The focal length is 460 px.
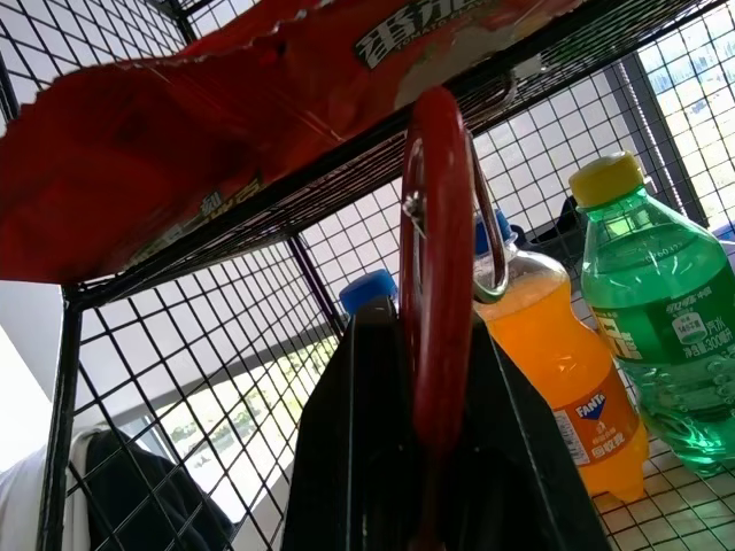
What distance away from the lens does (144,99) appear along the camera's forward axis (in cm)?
7.6

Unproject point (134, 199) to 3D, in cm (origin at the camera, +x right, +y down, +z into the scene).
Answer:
(-5.0, -1.7, 9.6)

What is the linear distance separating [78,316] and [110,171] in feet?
0.202

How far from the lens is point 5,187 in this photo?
3.28 inches

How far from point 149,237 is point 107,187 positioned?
2.3 cm

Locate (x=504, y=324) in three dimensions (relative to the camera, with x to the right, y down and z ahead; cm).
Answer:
(6.6, 2.2, 22.0)

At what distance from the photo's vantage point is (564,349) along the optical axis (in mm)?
212

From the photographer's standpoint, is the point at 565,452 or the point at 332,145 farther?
the point at 332,145

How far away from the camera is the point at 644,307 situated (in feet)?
0.645

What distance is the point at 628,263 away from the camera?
197 millimetres

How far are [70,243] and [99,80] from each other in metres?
0.048

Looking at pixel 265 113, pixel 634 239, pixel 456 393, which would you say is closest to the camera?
pixel 456 393

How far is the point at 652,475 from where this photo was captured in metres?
0.227

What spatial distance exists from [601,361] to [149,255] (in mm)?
197

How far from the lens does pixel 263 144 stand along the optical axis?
0.097 metres

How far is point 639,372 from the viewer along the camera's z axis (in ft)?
0.692

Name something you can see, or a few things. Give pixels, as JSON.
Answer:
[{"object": "red bottle opener", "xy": [436, 264]}]

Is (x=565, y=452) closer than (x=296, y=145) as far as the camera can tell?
Yes
